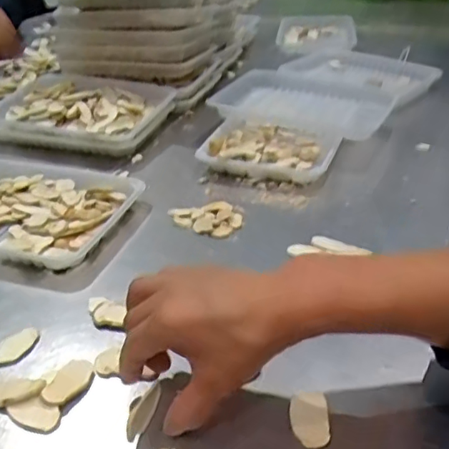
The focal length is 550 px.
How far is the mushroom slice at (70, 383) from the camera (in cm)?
39.6
